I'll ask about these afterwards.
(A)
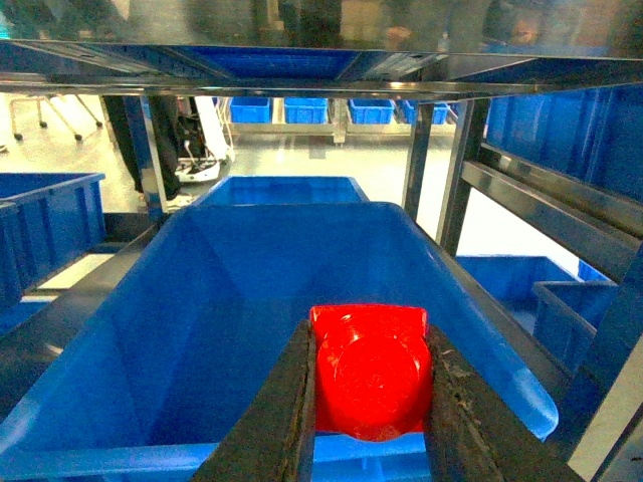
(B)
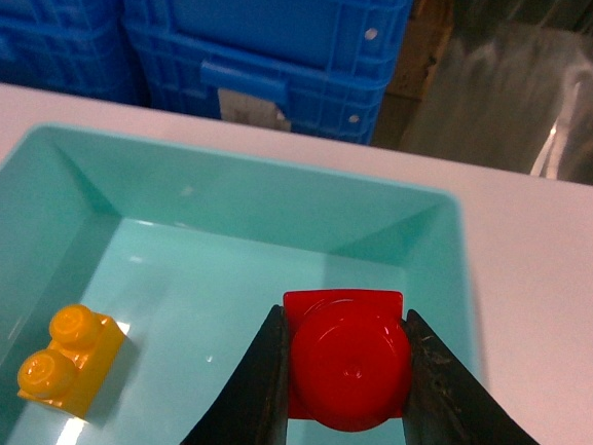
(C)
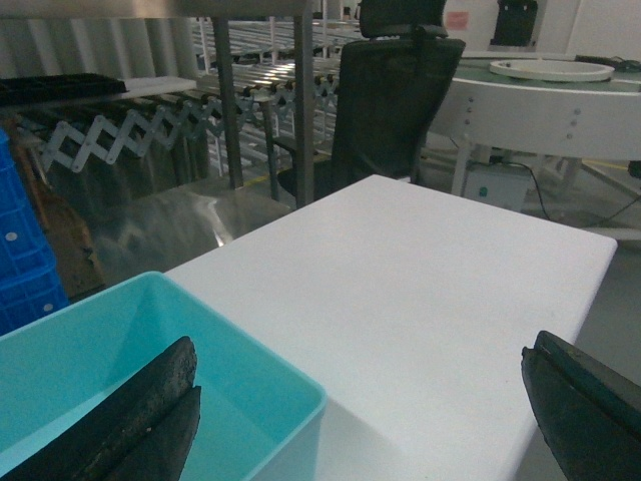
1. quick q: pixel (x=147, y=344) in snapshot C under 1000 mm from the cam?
yes
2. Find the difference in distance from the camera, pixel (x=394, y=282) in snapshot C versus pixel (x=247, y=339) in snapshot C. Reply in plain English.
The depth offset of pixel (x=394, y=282) in snapshot C relative to pixel (x=247, y=339) in snapshot C is 263 mm.
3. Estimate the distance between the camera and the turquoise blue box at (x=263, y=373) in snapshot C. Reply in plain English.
The turquoise blue box at (x=263, y=373) in snapshot C lies at roughly 314 mm from the camera.
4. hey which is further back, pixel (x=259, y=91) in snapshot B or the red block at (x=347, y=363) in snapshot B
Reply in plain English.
When pixel (x=259, y=91) in snapshot B and the red block at (x=347, y=363) in snapshot B are compared by camera distance, the farther is pixel (x=259, y=91) in snapshot B.
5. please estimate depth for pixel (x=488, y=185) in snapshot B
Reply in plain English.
The camera sees pixel (x=488, y=185) in snapshot B at a depth of 444 mm.
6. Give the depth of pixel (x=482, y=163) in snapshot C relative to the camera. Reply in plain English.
The distance from the camera to pixel (x=482, y=163) in snapshot C is 1833 mm.
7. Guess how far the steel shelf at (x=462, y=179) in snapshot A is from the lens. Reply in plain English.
The steel shelf at (x=462, y=179) in snapshot A sits 997 mm from the camera.
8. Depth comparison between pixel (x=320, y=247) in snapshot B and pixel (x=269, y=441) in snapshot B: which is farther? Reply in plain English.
Between pixel (x=320, y=247) in snapshot B and pixel (x=269, y=441) in snapshot B, the greater distance from the camera belongs to pixel (x=320, y=247) in snapshot B.
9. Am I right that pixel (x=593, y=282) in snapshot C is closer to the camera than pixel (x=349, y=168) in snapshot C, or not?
yes
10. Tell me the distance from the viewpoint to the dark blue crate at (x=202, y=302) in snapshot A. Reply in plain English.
Along the camera's viewing axis, the dark blue crate at (x=202, y=302) in snapshot A is 622 mm out.
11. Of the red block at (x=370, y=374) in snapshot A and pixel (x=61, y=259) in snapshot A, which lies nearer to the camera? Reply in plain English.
Between the red block at (x=370, y=374) in snapshot A and pixel (x=61, y=259) in snapshot A, the one that comes first in depth is the red block at (x=370, y=374) in snapshot A.
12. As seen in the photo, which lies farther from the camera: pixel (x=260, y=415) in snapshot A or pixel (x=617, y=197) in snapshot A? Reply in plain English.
Looking at pixel (x=260, y=415) in snapshot A and pixel (x=617, y=197) in snapshot A, the one further back is pixel (x=617, y=197) in snapshot A.
